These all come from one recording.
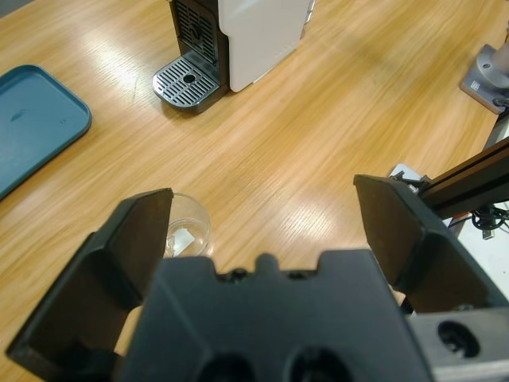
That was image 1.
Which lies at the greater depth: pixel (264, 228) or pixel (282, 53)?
pixel (282, 53)

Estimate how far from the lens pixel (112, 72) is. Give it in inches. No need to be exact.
15

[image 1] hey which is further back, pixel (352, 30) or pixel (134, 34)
pixel (352, 30)

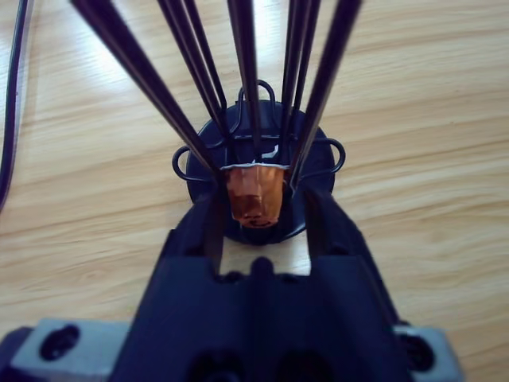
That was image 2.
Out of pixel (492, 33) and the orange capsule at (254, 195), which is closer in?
orange capsule at (254, 195)

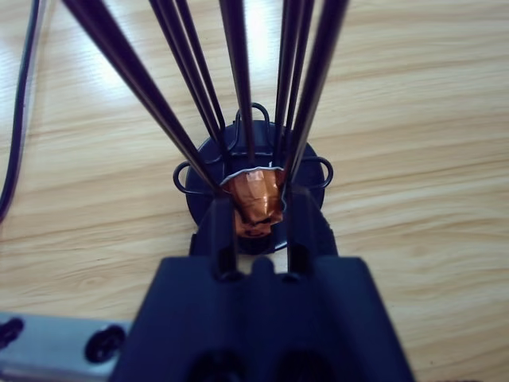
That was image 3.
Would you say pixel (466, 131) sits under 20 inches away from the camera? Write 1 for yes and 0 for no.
1

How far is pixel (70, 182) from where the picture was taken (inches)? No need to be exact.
8

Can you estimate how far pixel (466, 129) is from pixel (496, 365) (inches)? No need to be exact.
8

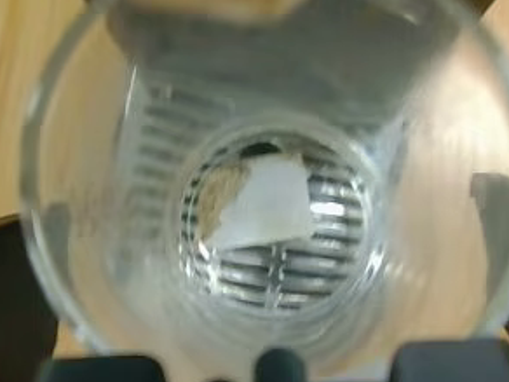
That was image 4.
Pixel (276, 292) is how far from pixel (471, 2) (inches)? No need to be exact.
3

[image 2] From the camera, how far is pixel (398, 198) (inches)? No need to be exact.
7

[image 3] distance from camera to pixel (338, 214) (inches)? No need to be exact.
7

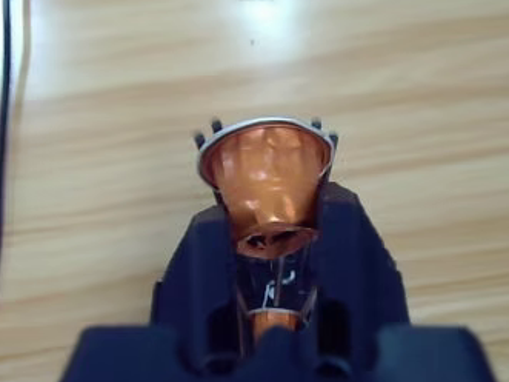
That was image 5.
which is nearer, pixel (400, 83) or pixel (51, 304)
pixel (51, 304)

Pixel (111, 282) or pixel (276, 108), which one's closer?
pixel (111, 282)

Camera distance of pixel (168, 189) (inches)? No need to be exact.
14

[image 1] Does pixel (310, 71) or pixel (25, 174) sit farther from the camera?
pixel (310, 71)

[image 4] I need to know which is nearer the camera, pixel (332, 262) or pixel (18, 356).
pixel (18, 356)

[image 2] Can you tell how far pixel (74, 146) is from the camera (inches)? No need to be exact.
7

